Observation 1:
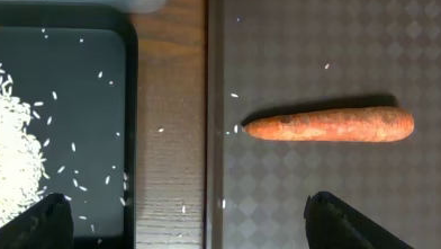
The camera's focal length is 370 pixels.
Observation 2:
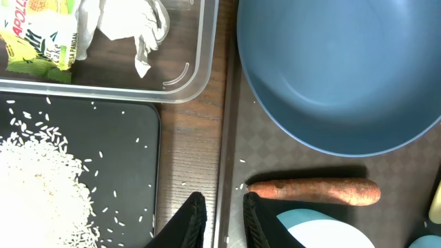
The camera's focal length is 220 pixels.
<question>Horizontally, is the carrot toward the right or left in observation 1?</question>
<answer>right</answer>
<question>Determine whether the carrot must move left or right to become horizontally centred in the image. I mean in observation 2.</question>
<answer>left</answer>
